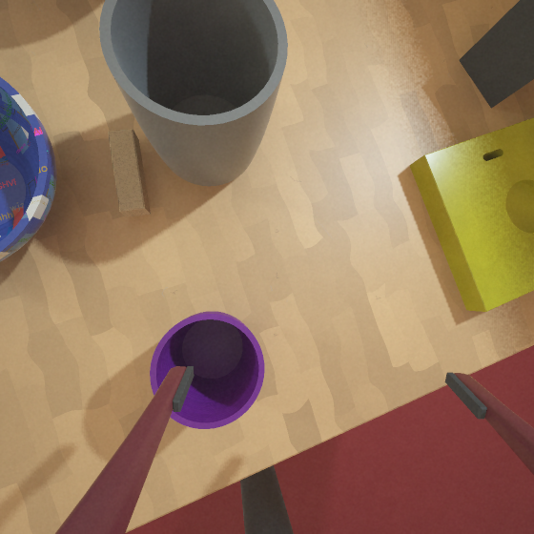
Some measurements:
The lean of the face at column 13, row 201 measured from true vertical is 90 deg.
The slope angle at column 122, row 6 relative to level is 90 deg.
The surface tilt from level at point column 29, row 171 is 36 deg.
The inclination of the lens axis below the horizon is 81 deg.
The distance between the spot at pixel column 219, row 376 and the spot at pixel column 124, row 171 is 14.7 cm.
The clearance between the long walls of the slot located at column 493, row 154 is 0.6 cm.
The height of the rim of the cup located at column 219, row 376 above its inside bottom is 6.2 cm.
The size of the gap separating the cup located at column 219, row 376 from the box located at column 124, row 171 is 7.5 cm.
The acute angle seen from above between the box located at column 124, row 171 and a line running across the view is 80 deg.
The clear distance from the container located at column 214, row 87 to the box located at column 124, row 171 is 1.0 cm.
